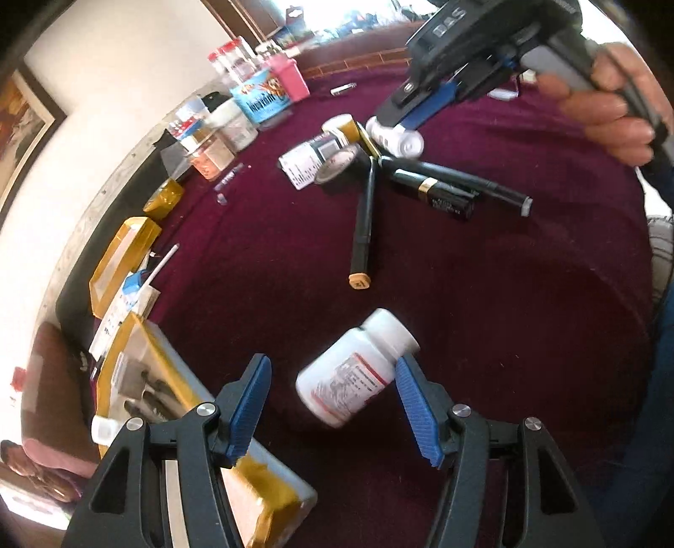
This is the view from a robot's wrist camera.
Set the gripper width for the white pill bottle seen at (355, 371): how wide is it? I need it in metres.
approx. 0.032 metres
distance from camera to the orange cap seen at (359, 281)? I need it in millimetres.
approx. 166 millimetres
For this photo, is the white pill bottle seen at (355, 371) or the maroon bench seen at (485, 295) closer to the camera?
the white pill bottle
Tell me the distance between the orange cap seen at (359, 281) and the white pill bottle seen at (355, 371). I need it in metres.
approx. 0.069 metres
